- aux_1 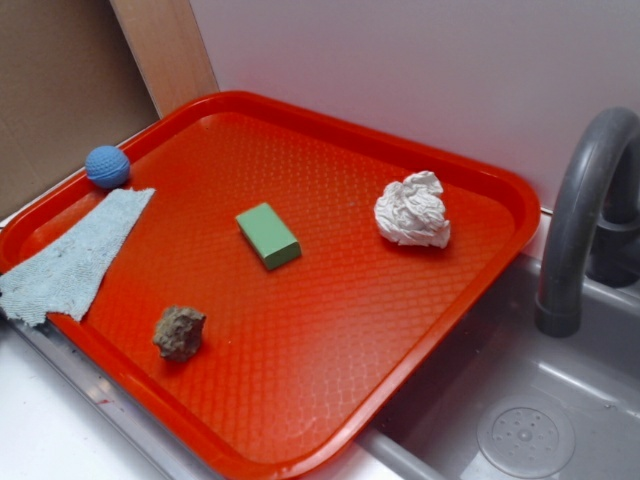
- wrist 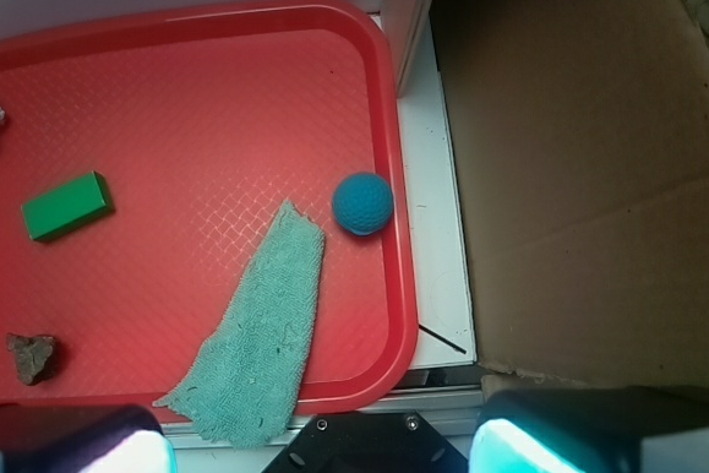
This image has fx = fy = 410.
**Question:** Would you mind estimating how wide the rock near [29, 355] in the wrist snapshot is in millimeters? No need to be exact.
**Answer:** Roughly 26 mm

